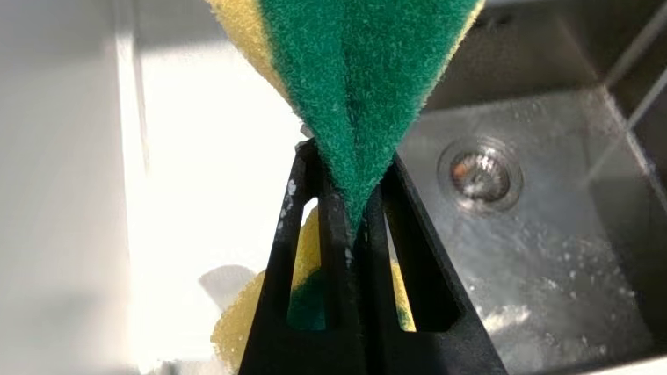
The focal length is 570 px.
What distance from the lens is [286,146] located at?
1.713ft

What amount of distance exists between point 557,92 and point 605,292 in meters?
0.288

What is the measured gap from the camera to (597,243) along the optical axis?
2.458 ft

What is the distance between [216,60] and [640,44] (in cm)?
56.0

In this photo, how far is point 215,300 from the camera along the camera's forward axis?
445 mm

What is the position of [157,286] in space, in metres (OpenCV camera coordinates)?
(-0.127, 0.072, 0.404)

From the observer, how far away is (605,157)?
2.640 feet

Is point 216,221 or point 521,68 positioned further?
point 521,68

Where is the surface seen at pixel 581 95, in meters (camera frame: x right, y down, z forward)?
(0.358, -0.134, 0.846)

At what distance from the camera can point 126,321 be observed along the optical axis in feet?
1.229

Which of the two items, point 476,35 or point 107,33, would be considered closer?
point 107,33

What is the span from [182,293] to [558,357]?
45.4cm

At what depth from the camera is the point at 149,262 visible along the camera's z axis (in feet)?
1.343

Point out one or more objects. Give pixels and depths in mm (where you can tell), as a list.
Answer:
- pale tabletop [206, 145]: 509 mm
- green-and-yellow sponge [351, 43]

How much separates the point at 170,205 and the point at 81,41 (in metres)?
0.154

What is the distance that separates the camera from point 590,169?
0.798 m

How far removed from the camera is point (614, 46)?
0.766 m

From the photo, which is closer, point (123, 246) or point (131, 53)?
point (123, 246)
